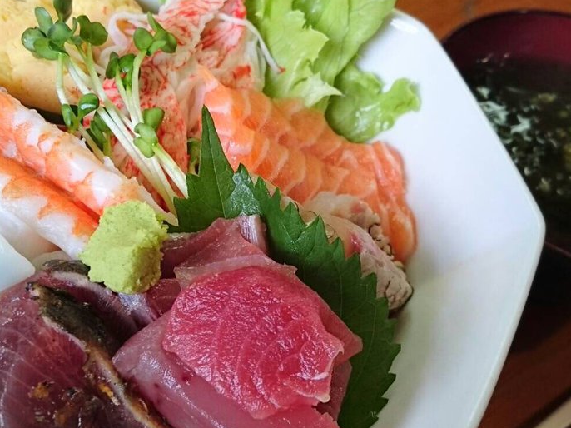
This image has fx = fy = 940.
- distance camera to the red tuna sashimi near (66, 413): 0.198 metres.
